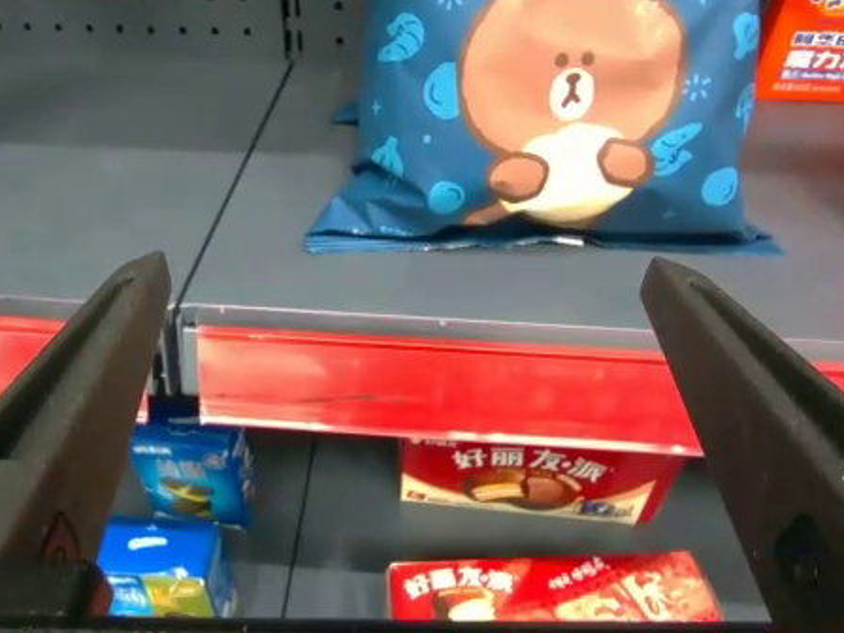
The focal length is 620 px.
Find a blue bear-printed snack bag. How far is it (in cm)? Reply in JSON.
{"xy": [554, 106], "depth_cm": 25.2}
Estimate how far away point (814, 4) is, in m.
0.380
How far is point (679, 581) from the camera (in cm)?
46.9
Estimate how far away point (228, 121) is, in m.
0.380
